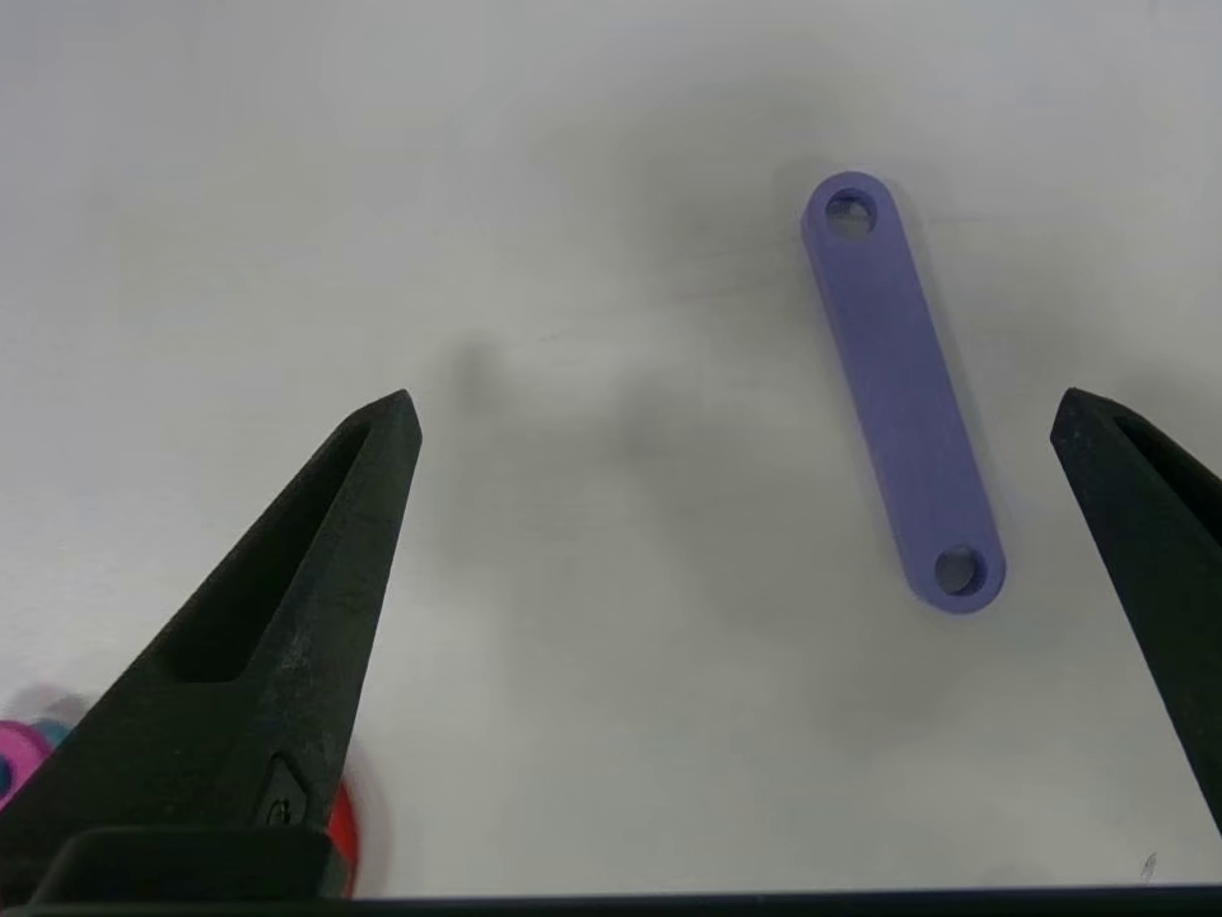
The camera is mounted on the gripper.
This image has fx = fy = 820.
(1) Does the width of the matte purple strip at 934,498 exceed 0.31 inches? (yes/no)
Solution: Yes
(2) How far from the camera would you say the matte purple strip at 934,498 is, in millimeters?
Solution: Maybe 156 millimeters.
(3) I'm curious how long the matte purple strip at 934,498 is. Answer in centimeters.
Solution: close to 9 centimeters
